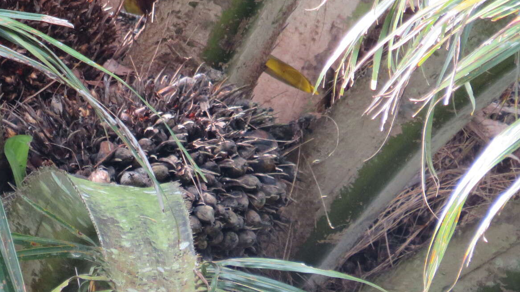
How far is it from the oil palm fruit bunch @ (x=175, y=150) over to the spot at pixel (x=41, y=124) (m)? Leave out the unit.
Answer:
0.21
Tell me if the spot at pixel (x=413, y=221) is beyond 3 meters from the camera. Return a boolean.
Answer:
false
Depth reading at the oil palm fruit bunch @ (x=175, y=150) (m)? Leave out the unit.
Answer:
1.69
